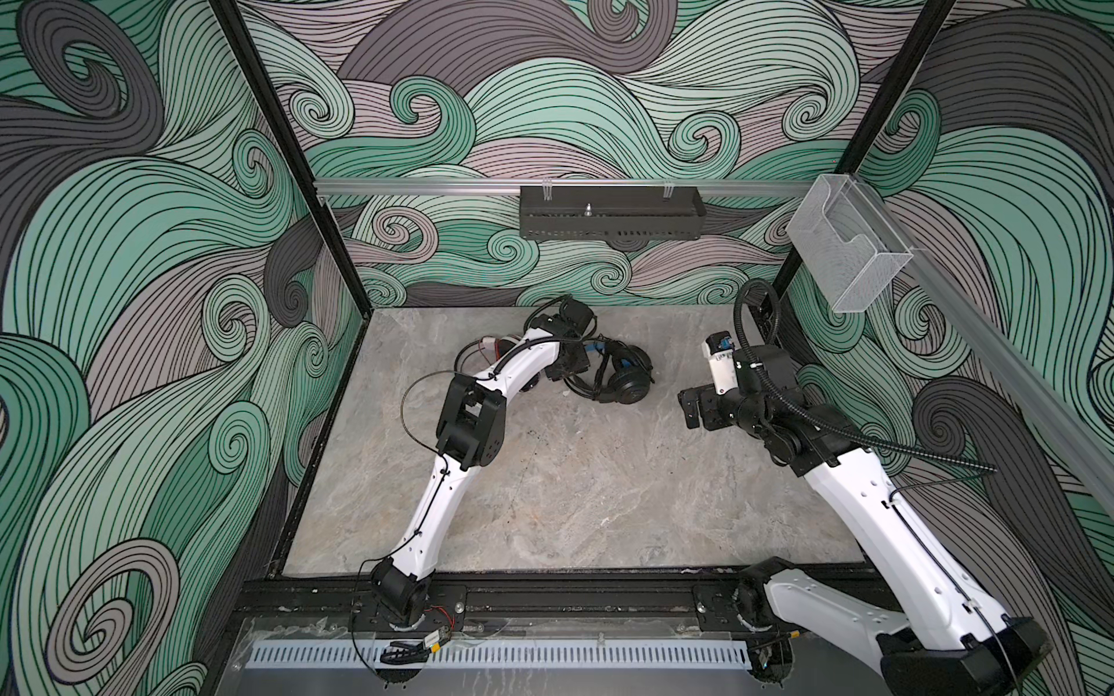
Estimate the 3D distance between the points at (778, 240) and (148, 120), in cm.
129.4
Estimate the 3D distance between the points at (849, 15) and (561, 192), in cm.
59.8
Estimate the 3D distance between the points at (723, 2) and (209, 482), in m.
1.211
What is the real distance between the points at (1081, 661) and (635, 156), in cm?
104.5
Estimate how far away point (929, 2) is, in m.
0.738
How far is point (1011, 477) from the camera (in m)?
0.625
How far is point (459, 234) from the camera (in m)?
1.104
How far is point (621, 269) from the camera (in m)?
1.205
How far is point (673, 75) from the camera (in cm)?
83.2
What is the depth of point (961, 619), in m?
0.377
